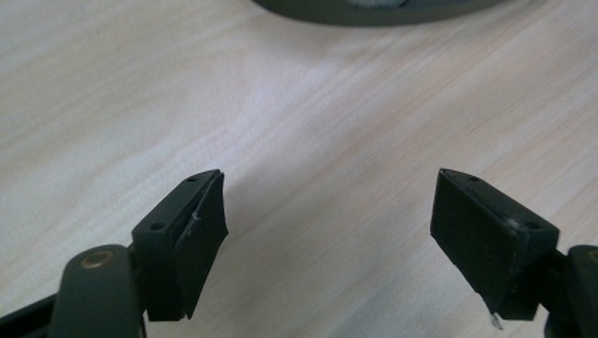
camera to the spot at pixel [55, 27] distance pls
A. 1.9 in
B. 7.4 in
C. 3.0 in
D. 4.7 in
D.
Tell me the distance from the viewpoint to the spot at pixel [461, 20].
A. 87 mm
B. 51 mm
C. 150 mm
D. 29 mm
C.
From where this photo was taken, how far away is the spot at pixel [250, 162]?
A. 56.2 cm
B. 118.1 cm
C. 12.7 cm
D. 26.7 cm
C.
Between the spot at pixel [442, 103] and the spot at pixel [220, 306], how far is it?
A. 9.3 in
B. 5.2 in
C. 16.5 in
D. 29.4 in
B.
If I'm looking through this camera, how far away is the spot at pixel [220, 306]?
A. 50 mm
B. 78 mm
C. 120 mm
C.
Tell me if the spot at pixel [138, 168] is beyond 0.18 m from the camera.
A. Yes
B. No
B.
